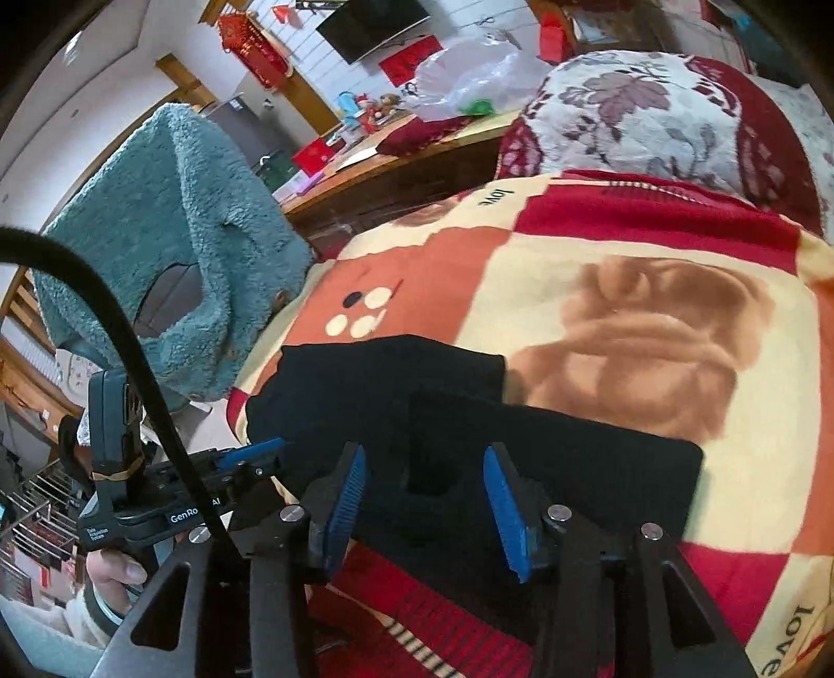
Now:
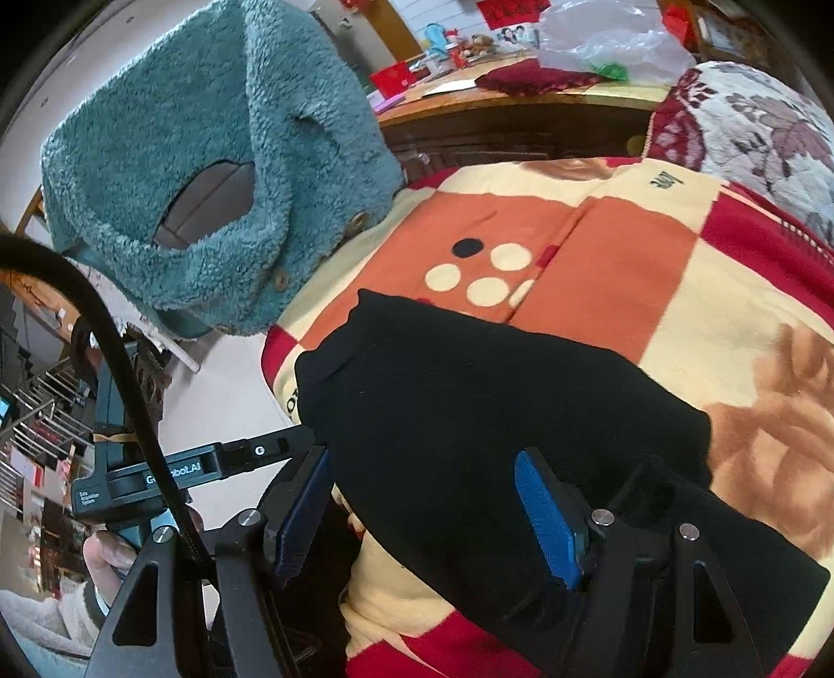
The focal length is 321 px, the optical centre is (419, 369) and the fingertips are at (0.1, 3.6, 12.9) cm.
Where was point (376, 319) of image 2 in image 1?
[295, 361]
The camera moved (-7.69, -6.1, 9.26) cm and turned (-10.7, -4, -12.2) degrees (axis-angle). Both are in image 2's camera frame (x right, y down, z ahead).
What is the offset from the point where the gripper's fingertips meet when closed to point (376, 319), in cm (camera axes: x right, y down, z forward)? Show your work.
In image 1: (295, 361)
Lens distortion: too large to triangulate
Estimated depth: about 25.6 cm
Right of the camera = (x - centre x) * depth / focal length = (376 - 419) * 25.6 / 321 = -3.4 cm
Down from the camera = (y - centre y) * depth / focal length = (319 - 369) * 25.6 / 321 = -4.0 cm
Offset = (right, down, depth) - fingertips = (-3.4, -4.0, 25.6) - (0.1, 3.6, 12.9) = (-3.5, -7.6, 12.7) cm
Is that point where the fingertips would close? no
